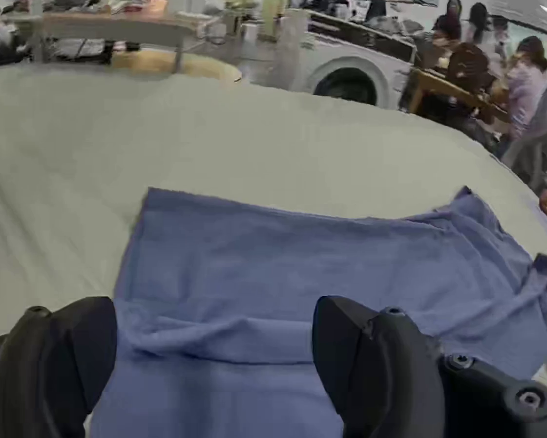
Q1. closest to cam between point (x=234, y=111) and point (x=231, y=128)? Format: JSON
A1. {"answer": "point (x=231, y=128)"}

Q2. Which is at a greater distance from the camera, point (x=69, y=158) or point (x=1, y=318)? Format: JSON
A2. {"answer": "point (x=69, y=158)"}

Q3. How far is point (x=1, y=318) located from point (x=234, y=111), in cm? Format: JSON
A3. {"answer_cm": 56.7}

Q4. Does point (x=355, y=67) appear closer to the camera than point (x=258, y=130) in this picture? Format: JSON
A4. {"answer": false}

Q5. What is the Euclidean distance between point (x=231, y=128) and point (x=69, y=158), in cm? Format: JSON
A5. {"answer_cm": 29.9}

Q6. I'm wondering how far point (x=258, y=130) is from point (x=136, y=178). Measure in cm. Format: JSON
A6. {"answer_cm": 28.3}

